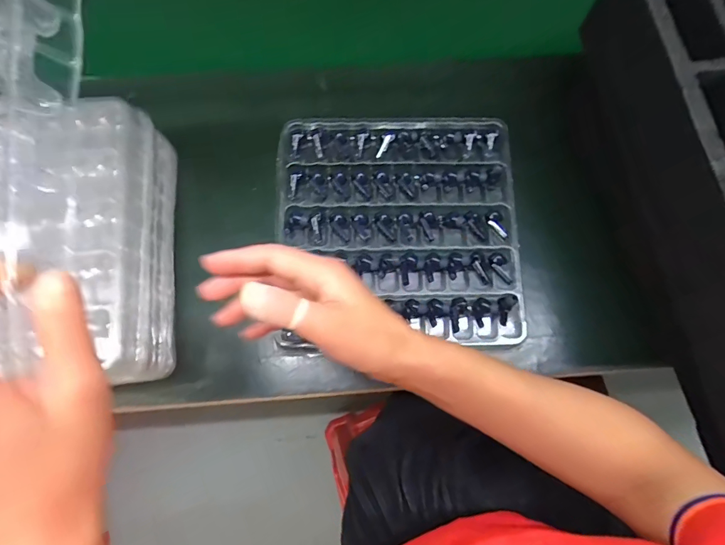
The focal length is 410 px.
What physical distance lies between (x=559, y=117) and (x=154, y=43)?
0.583 metres

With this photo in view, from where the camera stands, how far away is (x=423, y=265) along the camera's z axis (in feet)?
1.426

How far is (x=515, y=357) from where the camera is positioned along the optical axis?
1.460 ft

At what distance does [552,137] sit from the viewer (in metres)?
0.520

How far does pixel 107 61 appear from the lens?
617 millimetres

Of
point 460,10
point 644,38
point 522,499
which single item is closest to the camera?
point 644,38

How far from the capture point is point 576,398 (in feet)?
0.963

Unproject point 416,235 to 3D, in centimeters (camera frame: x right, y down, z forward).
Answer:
(5.7, -4.0, 44.0)

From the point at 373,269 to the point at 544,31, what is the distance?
324 millimetres

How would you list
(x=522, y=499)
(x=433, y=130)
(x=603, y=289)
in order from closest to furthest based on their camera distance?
(x=522, y=499)
(x=433, y=130)
(x=603, y=289)

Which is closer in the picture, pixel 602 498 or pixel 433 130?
pixel 602 498

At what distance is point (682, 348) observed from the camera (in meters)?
0.382

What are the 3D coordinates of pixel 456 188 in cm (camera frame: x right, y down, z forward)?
(10.3, -9.3, 45.4)

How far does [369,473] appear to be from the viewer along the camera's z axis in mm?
470

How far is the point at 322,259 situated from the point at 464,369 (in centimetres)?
11.9

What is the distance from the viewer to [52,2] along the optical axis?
0.232m

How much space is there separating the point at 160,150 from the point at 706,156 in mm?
484

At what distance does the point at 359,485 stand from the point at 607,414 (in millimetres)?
292

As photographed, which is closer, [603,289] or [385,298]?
[385,298]

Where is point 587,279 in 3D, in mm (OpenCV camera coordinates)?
(334, 10, 614)

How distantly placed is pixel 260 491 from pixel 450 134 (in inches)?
47.62

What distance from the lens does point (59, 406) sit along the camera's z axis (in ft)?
0.609

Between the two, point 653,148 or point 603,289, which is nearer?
point 653,148
